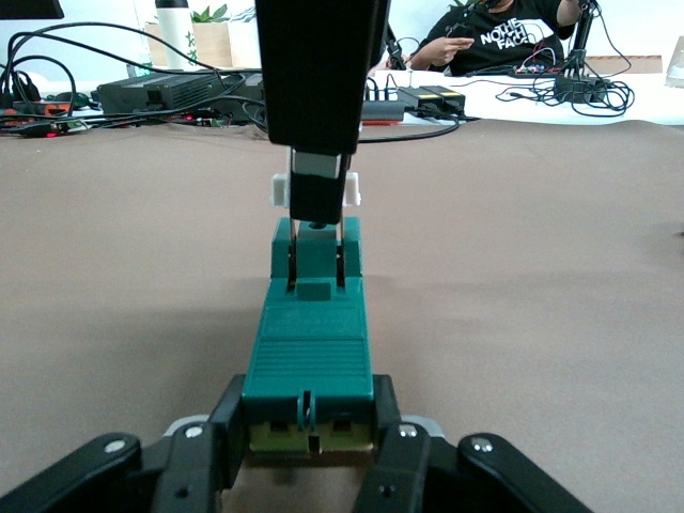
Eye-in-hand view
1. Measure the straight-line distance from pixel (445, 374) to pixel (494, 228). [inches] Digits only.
6.2
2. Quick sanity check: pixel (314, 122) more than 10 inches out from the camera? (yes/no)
No
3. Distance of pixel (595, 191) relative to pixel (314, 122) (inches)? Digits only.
12.8
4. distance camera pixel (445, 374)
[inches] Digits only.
7.0
